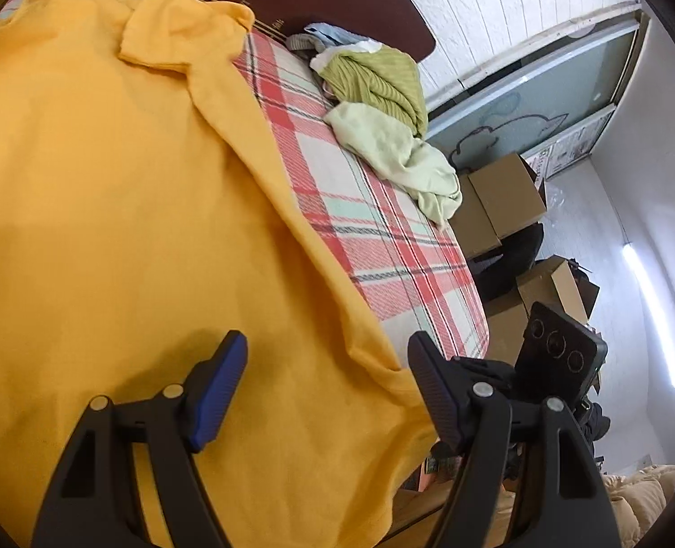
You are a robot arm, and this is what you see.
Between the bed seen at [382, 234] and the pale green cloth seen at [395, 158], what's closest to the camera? The bed
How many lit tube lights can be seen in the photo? One
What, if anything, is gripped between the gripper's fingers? Nothing, the fingers are open
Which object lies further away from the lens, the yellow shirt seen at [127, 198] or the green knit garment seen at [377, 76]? The green knit garment
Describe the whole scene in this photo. A large yellow garment is spread over a bed with a red and white plaid cover, and the open black gripper fingers are in front of it. Green and other crumpled cloths lie farther along the bed. Cardboard boxes stand on the floor beyond it, in a white-walled room lit by a tube light.
